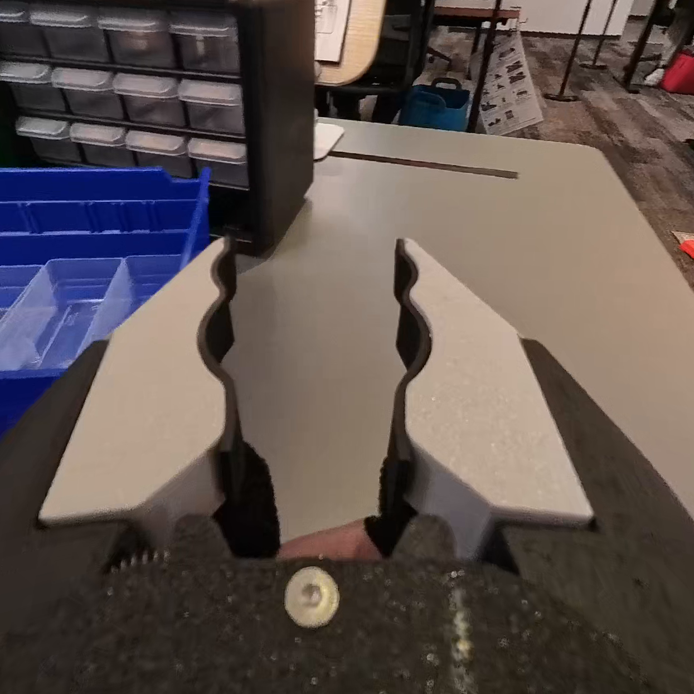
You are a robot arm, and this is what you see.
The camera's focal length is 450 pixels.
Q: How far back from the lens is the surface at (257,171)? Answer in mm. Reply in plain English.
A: The distance from the camera to the surface at (257,171) is 359 millimeters.
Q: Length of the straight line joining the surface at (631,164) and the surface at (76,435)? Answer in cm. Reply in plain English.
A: The real-world distance between the surface at (631,164) and the surface at (76,435) is approximately 292.6 centimeters.
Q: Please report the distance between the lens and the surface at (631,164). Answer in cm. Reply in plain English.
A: The range from the camera to the surface at (631,164) is 235.5 centimeters.
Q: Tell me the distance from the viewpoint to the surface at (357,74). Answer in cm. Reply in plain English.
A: From the viewpoint of this photo, the surface at (357,74) is 50.1 centimeters away.
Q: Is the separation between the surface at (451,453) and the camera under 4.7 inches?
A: Yes.
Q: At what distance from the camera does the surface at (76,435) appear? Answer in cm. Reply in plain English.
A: Measured from the camera, the surface at (76,435) is 7.2 centimeters away.
